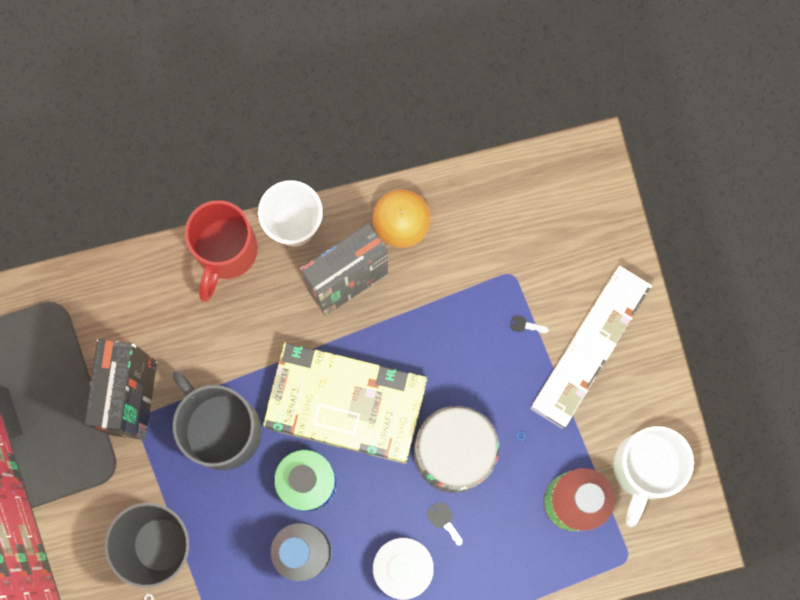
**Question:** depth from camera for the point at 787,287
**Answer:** Roughly 2.69 meters.

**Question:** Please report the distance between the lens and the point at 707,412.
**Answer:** Roughly 2.66 meters.

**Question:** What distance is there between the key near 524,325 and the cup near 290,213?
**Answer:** Roughly 0.30 meters.

